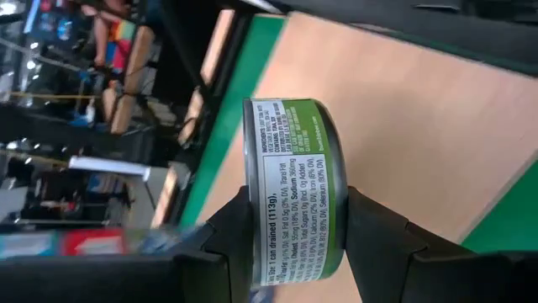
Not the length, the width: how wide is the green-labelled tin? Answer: roughly 33 millimeters
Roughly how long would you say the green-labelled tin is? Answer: roughly 70 millimeters
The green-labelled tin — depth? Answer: roughly 91 millimeters
